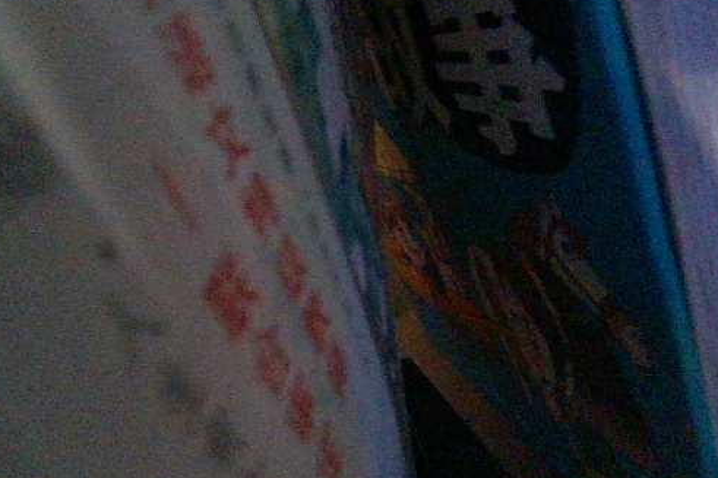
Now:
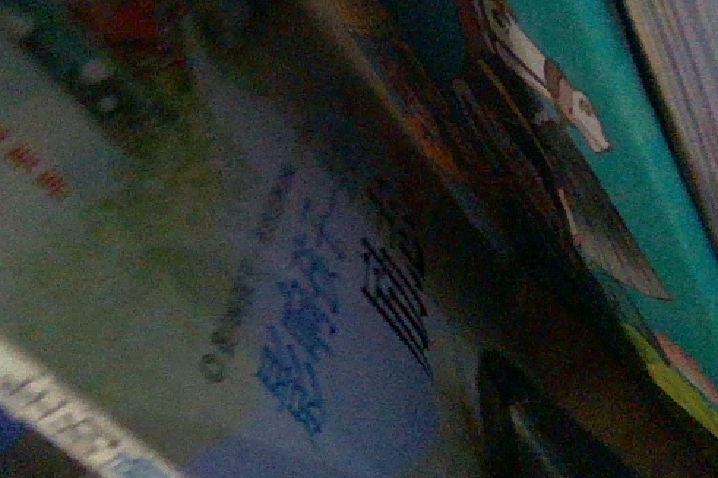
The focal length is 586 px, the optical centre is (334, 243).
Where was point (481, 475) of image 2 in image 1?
on the gripper
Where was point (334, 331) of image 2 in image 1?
moved
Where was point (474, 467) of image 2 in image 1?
on the gripper
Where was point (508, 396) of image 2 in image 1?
on the gripper
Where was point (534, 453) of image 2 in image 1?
on the gripper
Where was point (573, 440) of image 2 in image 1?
on the gripper
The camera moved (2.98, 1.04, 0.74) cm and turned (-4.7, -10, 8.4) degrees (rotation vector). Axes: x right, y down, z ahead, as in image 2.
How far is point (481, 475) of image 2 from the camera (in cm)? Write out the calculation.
In image 1: it moves with the camera, so can't triangulate
Depth by eye ≈ 8.2 cm
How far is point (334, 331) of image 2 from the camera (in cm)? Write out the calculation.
In image 1: it moved, so can't triangulate
Depth by eye ≈ 7.3 cm
